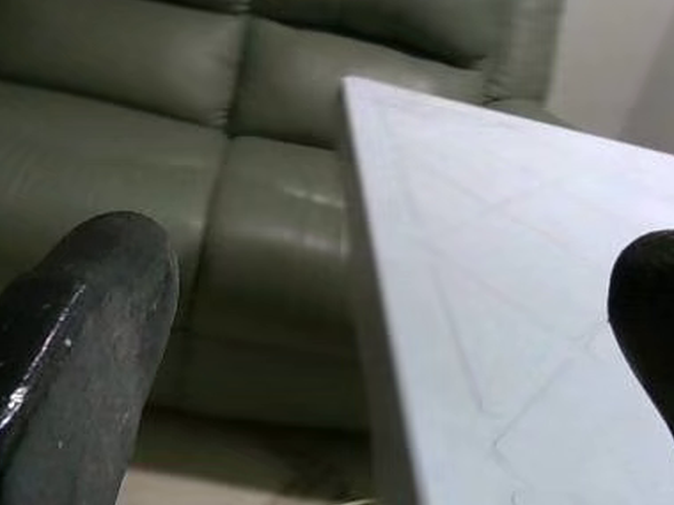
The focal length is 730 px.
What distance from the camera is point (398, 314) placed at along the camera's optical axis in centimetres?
34.3

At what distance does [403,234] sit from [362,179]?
0.279 feet

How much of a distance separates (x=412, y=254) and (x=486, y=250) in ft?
0.19

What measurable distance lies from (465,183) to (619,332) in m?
0.46

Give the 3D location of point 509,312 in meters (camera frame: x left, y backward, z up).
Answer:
(-0.090, -0.375, -0.030)

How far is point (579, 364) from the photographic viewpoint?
345mm

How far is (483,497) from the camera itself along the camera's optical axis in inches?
9.74

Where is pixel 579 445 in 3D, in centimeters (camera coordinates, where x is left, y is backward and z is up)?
(-9.5, -28.7, -7.5)

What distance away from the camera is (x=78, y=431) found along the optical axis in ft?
0.24

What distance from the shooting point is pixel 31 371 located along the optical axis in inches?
2.56

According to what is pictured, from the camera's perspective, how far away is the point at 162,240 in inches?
3.89

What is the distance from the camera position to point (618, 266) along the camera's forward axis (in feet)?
0.34

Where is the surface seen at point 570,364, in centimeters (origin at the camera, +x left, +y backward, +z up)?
(-11.0, -34.3, -5.2)

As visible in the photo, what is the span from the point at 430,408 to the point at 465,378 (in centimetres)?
3.2

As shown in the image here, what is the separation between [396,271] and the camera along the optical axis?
38.4 cm

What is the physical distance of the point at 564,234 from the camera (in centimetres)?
50.8
